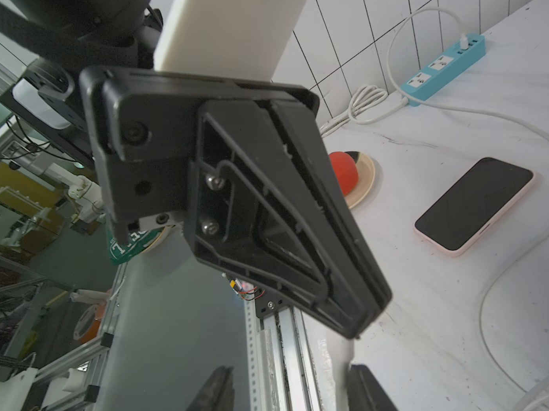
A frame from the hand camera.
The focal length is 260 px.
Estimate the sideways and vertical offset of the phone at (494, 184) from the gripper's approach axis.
Right: 28.4 cm, then down: 2.7 cm.

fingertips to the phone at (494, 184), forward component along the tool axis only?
29.9 cm.

